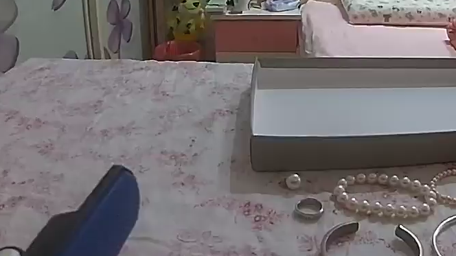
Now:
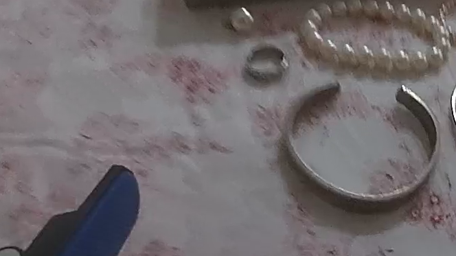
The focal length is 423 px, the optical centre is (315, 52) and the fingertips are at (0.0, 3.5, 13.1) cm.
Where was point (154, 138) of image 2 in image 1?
[232, 247]
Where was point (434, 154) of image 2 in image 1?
out of view
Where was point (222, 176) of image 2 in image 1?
out of view
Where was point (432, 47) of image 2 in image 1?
[423, 204]
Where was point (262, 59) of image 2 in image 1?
[307, 206]
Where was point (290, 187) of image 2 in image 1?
out of view
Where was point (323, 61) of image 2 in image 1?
[348, 210]
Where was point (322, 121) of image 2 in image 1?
[345, 245]
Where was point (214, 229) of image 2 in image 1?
out of view
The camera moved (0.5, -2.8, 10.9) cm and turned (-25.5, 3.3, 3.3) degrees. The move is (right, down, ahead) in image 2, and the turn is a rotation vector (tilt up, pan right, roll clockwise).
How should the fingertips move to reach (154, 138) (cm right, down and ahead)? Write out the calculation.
Same point in image 1: (232, 247)
Lens distortion: too large to triangulate
Depth by eye ≈ 18.0 cm
Right of the camera ≈ -7.4 cm
Down from the camera ≈ 3.9 cm
From the fingertips = (right, down, depth) - fingertips = (-7.4, 3.9, 18.0) - (0.0, 3.5, 13.1) = (-7.4, 0.4, 4.9) cm
Is that point where the fingertips would close? no
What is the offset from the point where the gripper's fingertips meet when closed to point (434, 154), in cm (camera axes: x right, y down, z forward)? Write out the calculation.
Same point in image 1: out of view, so can't triangulate
Depth by eye ≈ 17.0 cm
Right of the camera ≈ 5.0 cm
Down from the camera ≈ 4.3 cm
From the fingertips = (right, down, depth) - fingertips = (5.0, 4.3, 17.0) - (0.0, 3.5, 13.1) = (5.0, 0.8, 3.9) cm
Is that point where the fingertips would close? no
